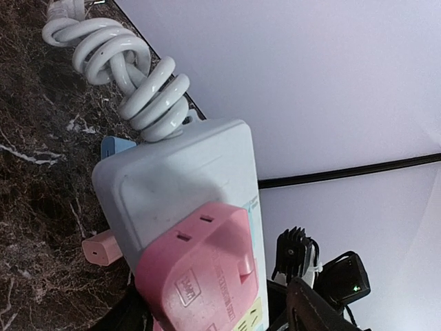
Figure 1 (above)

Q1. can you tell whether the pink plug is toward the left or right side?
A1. Left

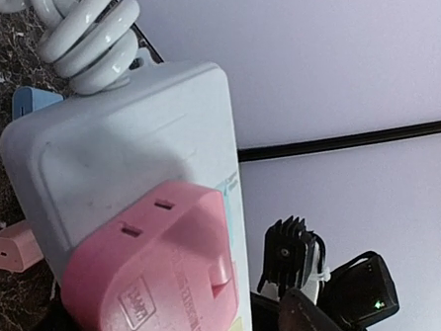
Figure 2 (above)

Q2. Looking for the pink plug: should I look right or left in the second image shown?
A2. Left

